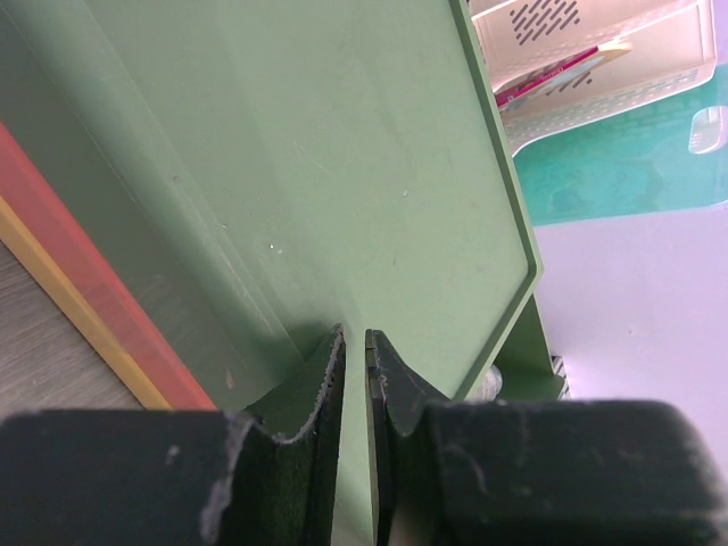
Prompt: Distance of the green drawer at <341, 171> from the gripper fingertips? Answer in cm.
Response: 5.7 cm

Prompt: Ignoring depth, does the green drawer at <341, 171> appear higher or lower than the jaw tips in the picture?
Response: higher

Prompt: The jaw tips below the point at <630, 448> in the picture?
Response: no

